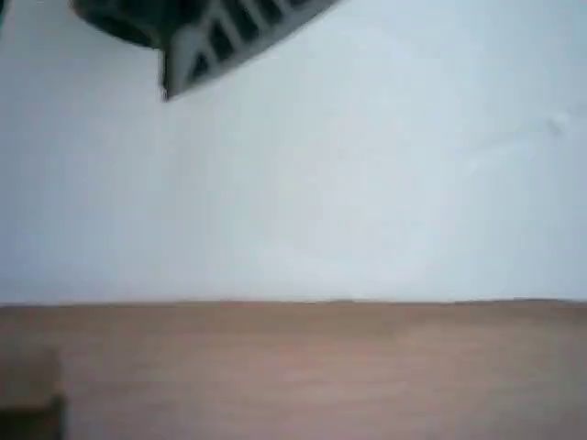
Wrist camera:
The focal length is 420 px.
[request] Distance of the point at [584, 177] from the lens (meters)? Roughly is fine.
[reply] 0.15m
